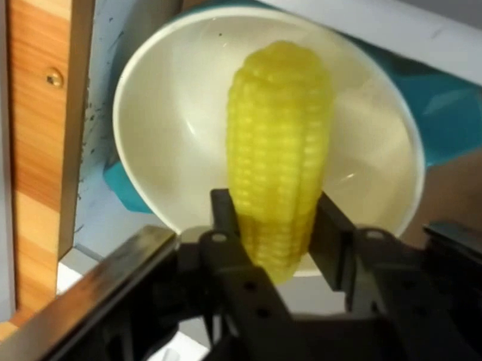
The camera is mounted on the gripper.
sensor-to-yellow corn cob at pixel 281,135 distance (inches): 5.3
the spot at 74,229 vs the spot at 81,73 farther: spot at 74,229
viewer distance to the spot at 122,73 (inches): 7.3
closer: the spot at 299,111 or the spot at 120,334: spot at 120,334
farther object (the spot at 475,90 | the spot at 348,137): spot at 348,137
